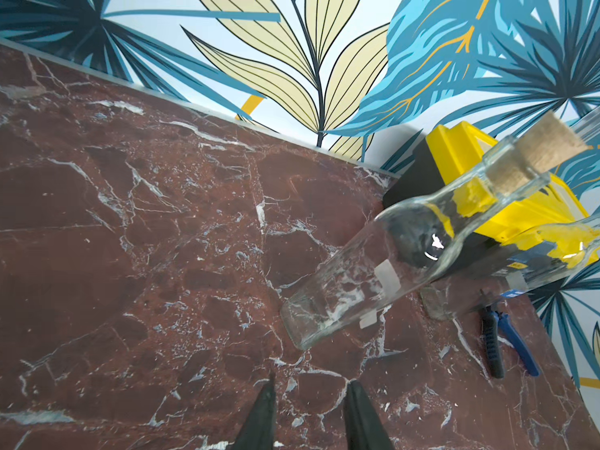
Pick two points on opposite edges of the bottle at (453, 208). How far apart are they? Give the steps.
Real size ≈ 27.2 cm
Edge pixels: (292, 340), (561, 121)
Size in pixels = sqrt((561 - 292)^2 + (340 - 121)^2) = 347 px
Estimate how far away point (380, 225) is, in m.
0.187
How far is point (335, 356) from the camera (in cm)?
32.4
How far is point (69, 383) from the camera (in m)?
0.207
